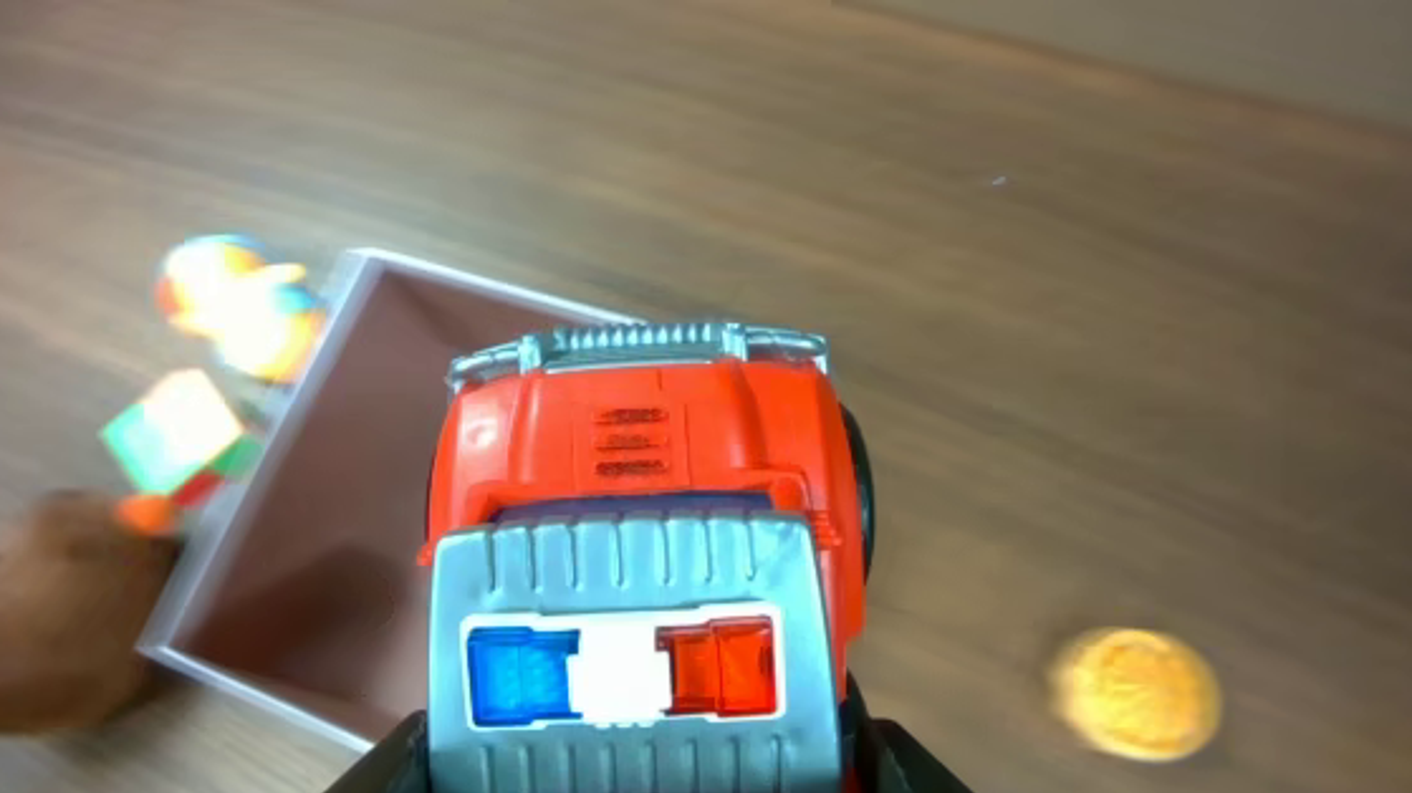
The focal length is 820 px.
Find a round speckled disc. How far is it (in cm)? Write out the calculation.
Location: (1132, 680)
Endpoints: (1135, 630), (1135, 758)
Span in pixels = 758 − 630 = 128 px
Real span ≈ 5.1 cm
Distance from the camera = focal length × real span / span in pixels = 820 × 5.1 / 128 = 32.7 cm
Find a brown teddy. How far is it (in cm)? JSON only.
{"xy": [8, 640], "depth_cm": 35.5}
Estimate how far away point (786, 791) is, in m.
0.081
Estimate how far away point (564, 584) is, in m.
0.083
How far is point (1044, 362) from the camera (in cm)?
40.4
